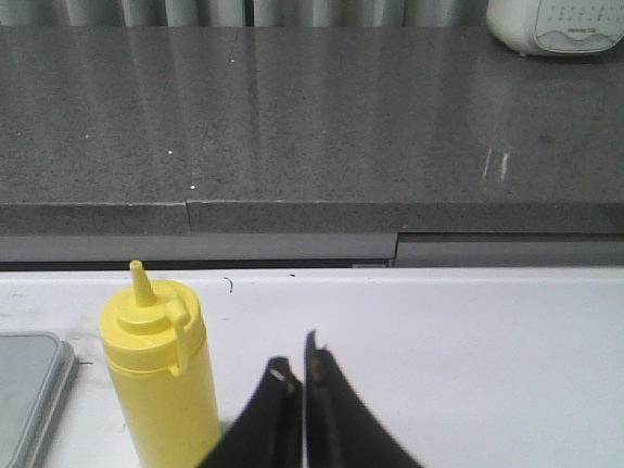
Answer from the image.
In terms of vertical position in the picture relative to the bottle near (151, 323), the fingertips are further down.
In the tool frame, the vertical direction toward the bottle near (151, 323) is down.
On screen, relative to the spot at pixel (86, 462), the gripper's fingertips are higher.
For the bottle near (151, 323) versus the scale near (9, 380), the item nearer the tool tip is the bottle.
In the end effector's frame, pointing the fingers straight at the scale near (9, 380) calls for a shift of 23.2 cm left and 18.0 cm down.
